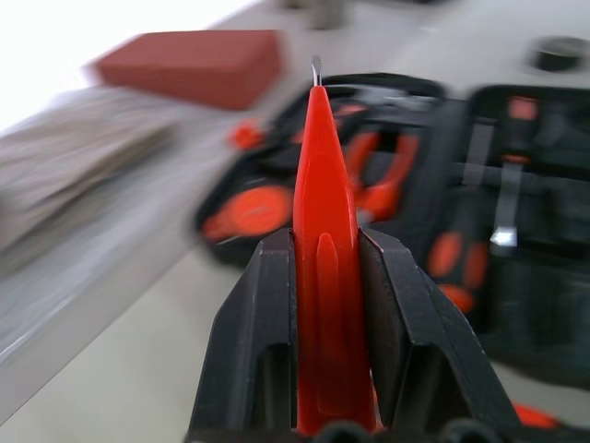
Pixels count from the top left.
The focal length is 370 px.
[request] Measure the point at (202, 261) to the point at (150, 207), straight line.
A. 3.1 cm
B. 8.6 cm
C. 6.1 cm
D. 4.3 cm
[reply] B. 8.6 cm
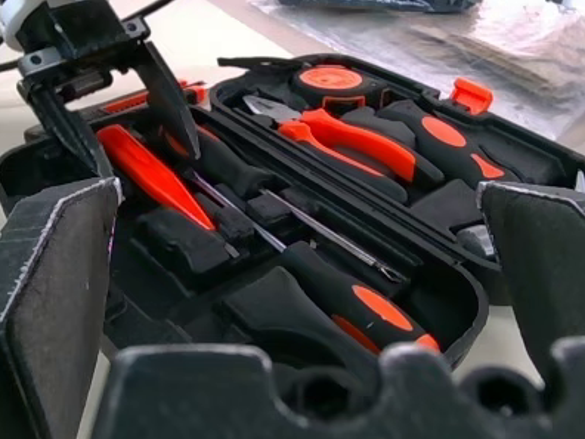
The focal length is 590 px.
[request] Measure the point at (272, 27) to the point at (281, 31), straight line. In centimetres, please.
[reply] 1.7 cm.
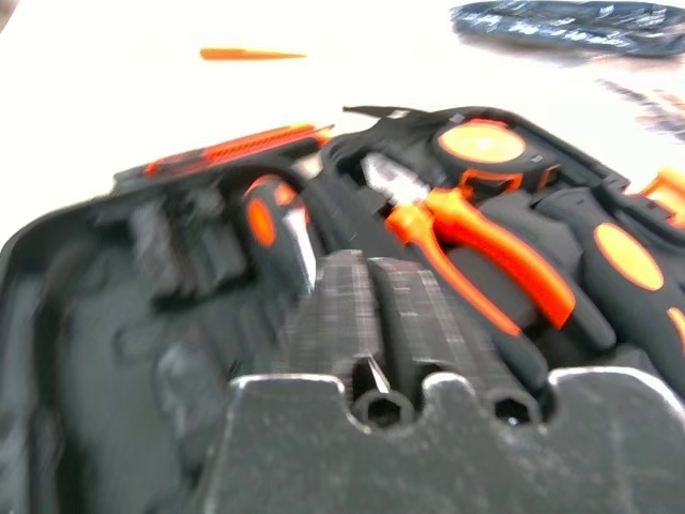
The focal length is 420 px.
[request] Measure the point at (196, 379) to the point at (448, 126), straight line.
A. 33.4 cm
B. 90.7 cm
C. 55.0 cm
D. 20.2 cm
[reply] D. 20.2 cm
